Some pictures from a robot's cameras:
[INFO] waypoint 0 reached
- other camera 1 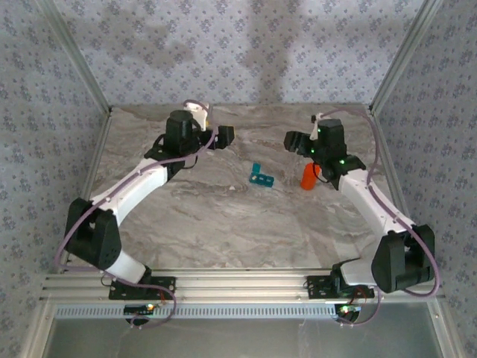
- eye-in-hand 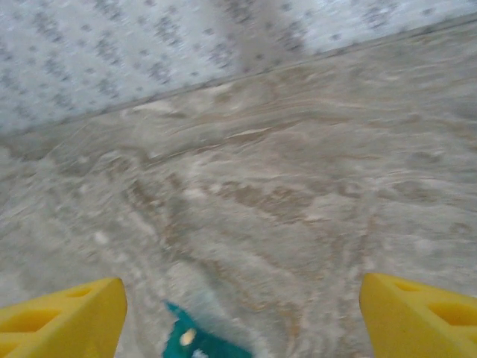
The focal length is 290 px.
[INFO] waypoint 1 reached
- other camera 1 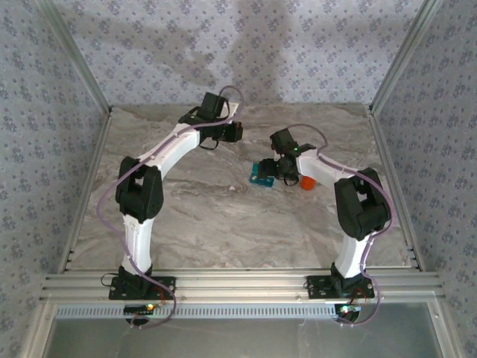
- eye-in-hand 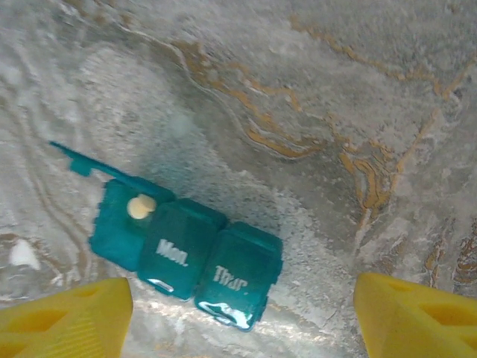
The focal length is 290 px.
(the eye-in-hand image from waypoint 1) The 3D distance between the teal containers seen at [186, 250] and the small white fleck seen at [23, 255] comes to 12.1 cm.
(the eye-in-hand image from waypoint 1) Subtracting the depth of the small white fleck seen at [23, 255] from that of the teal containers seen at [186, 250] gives -5.0 cm.
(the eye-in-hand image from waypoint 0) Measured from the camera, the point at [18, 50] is 48.1 cm away.
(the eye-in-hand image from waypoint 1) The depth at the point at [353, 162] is 12.9 cm.
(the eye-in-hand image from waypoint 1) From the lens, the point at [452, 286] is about 12.4 cm away.
